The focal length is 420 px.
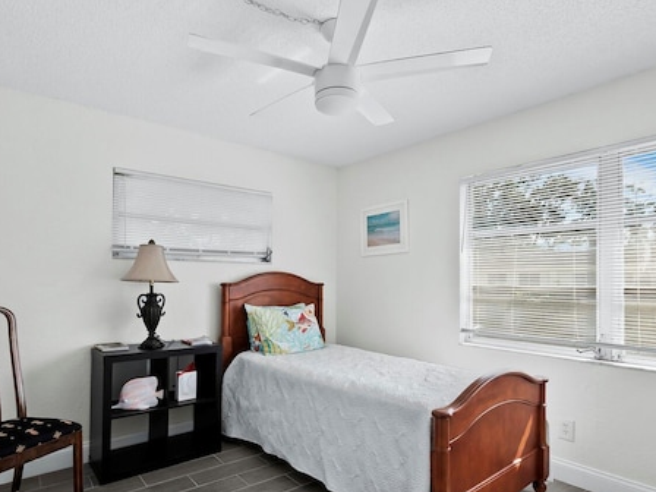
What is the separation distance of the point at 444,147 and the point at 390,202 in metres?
0.68

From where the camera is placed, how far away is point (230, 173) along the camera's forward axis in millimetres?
3746

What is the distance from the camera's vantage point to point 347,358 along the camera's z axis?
3166 mm

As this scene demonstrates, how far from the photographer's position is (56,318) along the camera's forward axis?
2791mm

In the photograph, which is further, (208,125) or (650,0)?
(208,125)

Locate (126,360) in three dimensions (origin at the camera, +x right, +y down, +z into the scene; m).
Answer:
(-1.34, 0.77, 2.74)

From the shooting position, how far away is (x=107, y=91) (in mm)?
2806

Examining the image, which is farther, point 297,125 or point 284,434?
point 297,125

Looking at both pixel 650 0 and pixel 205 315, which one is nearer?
pixel 650 0

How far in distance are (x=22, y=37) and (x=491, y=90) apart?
2630 mm

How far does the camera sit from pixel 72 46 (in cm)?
229

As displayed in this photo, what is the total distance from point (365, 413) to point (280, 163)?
8.62ft

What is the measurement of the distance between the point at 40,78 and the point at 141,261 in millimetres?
1243

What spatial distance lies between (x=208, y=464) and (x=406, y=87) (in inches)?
111

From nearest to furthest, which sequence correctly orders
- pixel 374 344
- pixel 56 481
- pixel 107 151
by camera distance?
1. pixel 56 481
2. pixel 107 151
3. pixel 374 344

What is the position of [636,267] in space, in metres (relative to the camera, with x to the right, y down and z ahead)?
(1.80, 0.13, 2.52)

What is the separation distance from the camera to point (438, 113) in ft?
10.3

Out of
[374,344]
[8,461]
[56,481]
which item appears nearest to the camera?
[8,461]

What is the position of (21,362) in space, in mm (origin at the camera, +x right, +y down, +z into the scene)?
(-1974, 752, 2627)

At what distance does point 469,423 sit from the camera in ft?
6.42

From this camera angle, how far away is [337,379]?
97.6 inches

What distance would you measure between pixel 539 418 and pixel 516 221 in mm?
1341

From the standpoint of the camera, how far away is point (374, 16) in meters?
2.02
